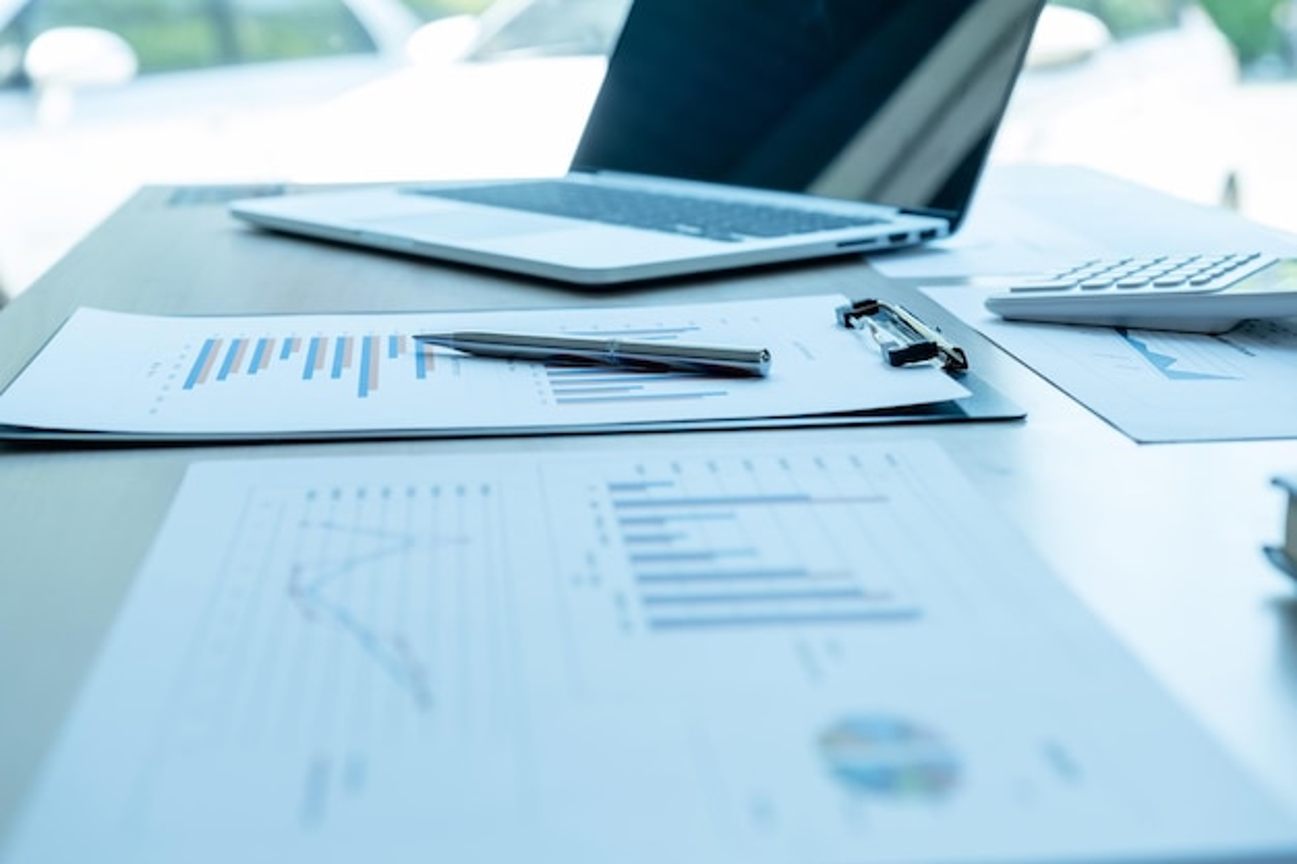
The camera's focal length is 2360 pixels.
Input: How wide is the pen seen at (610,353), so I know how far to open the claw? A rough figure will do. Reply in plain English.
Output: The real width of the pen seen at (610,353) is roughly 10 mm.
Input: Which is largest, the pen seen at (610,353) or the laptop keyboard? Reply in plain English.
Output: Of the pen seen at (610,353) and the laptop keyboard, the object with the longer maximum extent is the laptop keyboard.
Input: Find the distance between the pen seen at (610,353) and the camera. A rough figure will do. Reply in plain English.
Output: Along the camera's viewing axis, the pen seen at (610,353) is 936 mm out.
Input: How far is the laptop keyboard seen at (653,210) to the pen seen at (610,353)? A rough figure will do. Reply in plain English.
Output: The real-world distance between the laptop keyboard seen at (653,210) and the pen seen at (610,353) is approximately 317 mm.
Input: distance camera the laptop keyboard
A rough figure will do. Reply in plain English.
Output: In this image, the depth of the laptop keyboard is roughly 1240 mm.
